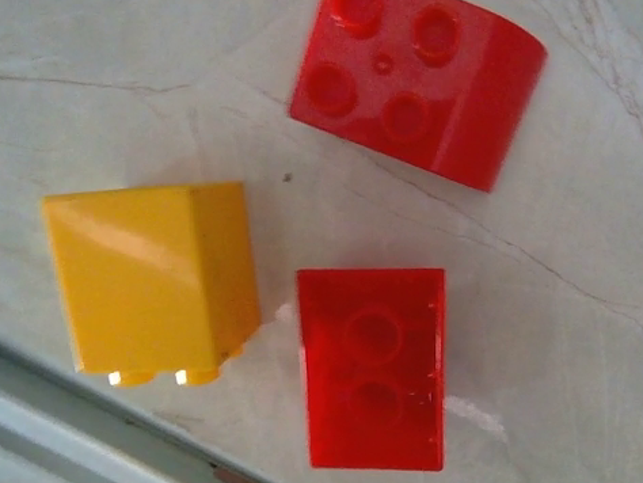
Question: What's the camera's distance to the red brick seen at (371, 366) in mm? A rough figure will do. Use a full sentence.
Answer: Measured from the camera, the red brick seen at (371, 366) is 117 mm away.

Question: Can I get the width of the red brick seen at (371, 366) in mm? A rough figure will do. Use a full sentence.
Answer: For the red brick seen at (371, 366), the width is 31 mm.

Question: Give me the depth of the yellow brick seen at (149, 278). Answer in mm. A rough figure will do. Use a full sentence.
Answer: From the lens, the yellow brick seen at (149, 278) is about 108 mm away.

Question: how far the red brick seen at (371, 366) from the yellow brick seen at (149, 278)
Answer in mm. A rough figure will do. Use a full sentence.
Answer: The red brick seen at (371, 366) and the yellow brick seen at (149, 278) sit about 49 mm from each other.

